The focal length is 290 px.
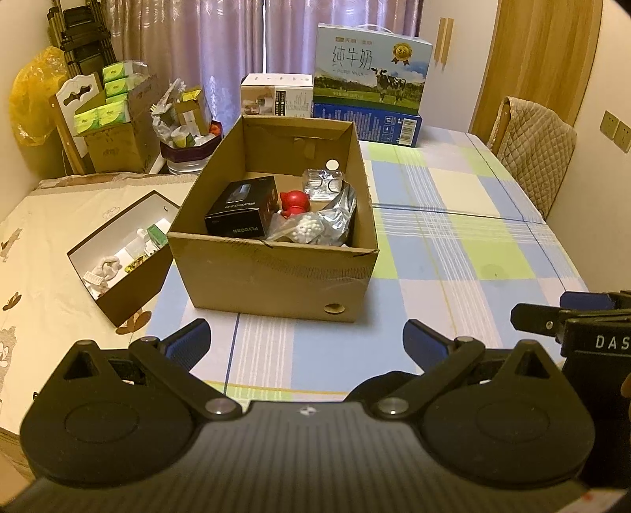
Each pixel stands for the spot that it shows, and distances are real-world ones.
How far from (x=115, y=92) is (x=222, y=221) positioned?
1295 millimetres

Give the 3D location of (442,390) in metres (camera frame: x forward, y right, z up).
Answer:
(0.065, 0.035, -0.037)

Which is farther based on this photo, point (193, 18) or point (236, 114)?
point (236, 114)

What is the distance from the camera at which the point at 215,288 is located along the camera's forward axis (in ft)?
1.059

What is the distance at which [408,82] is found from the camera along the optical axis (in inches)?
23.60

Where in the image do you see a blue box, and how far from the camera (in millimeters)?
(367,122), 687 millimeters

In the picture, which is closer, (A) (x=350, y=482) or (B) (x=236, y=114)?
(A) (x=350, y=482)

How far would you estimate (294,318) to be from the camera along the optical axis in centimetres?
36.2

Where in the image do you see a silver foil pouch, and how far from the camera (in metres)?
[339,213], 0.400 metres

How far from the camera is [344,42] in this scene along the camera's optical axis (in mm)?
542

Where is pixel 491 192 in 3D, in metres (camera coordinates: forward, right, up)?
(0.610, 0.451, 0.139)

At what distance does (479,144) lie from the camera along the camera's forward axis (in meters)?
0.806

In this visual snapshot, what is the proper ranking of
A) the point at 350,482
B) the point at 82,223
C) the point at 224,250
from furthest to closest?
1. the point at 82,223
2. the point at 224,250
3. the point at 350,482

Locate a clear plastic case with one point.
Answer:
(323, 184)

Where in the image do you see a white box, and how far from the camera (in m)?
(276, 97), 0.655 m

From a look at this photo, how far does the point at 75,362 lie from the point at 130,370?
20 millimetres

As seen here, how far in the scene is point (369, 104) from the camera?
0.652 m

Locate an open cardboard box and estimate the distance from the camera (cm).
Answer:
[276, 272], 29.6 cm

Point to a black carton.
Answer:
[241,209]

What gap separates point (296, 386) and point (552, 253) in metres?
0.588

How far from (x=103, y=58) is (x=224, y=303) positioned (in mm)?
1956

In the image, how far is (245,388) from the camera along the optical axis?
0.968ft

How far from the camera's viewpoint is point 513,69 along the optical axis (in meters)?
0.655
